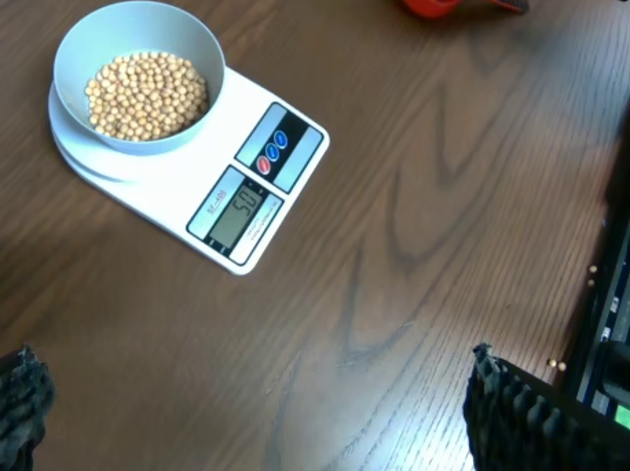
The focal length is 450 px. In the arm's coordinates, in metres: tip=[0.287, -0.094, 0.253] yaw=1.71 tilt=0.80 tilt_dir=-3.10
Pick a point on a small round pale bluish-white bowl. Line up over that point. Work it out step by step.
Small round pale bluish-white bowl: pixel (131, 26)
Going straight down, the gripper lands at: (226, 380)
Error right in the picture ≈ -0.086 m
Error up in the picture ≈ 0.259 m
Picture right, in the arm's axes = (cos(yaw), sin(yaw)) = (cos(1.71), sin(1.71)) = (-0.139, 0.990)
Picture up, in the arm's axes = (-sin(yaw), cos(yaw)) = (-0.990, -0.139)
Move = error right × picture right + error up × picture up = -0.086 × (-0.139, 0.990) + 0.259 × (-0.990, -0.139) = (-0.244, -0.121) m
Goal = tip + move = (0.287, -0.094) + (-0.244, -0.121) = (0.043, -0.215) m
Distance to move = √((-0.244)² + (-0.121)²) = 0.272 m
Lined up already (within 0.02 m)? 0.272 ≥ 0.02, so no
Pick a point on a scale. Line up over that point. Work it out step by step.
Scale: pixel (218, 188)
Going straight down, the gripper lands at: (226, 380)
Error right in the picture ≈ -0.013 m
Error up in the picture ≈ 0.146 m
Picture right, in the arm's axes = (cos(yaw), sin(yaw)) = (cos(1.71), sin(1.71)) = (-0.139, 0.990)
Picture up, in the arm's axes = (-sin(yaw), cos(yaw)) = (-0.990, -0.139)
Move = error right × picture right + error up × picture up = -0.013 × (-0.139, 0.990) + 0.146 × (-0.990, -0.139) = (-0.143, -0.033) m
Goal = tip + move = (0.287, -0.094) + (-0.143, -0.033) = (0.144, -0.127) m
Distance to move = √((-0.143)² + (-0.033)²) = 0.147 m
Lined up already (within 0.02 m)? 0.147 ≥ 0.02, so no
